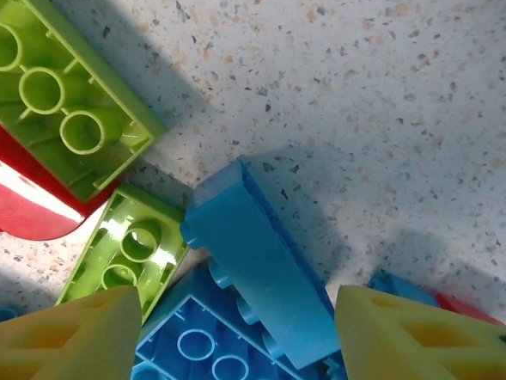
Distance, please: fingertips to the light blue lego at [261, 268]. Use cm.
1.2
